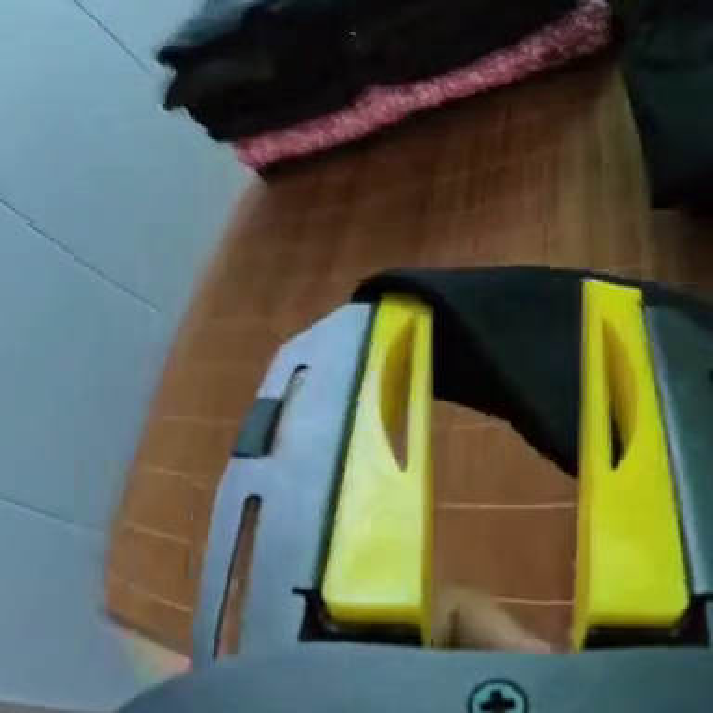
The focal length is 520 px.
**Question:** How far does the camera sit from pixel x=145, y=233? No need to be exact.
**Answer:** I'd say 79 inches.

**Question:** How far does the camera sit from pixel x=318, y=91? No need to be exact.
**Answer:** I'd say 40 inches.

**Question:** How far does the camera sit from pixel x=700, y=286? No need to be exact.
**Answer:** I'd say 21 inches.

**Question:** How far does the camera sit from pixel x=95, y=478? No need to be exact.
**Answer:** I'd say 70 inches.

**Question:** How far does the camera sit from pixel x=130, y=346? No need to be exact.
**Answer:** I'd say 76 inches.

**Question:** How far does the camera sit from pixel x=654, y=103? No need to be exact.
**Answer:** I'd say 21 inches.

